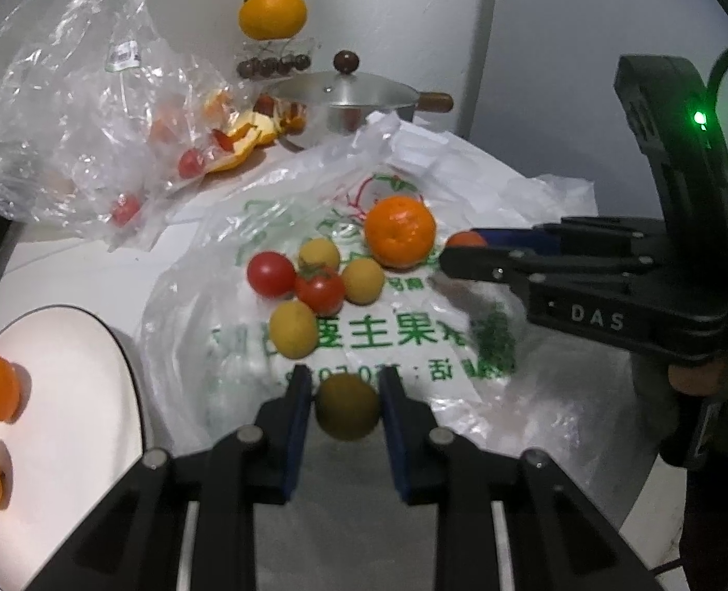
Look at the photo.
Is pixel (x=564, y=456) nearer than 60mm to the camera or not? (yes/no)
No
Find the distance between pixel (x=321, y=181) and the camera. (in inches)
Around 7.3in
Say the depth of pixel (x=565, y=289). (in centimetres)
Around 9.2cm
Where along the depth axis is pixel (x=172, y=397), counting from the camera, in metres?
Around 0.096m
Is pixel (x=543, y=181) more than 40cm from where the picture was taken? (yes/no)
No
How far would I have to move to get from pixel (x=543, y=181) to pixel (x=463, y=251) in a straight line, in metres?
Around 0.172m
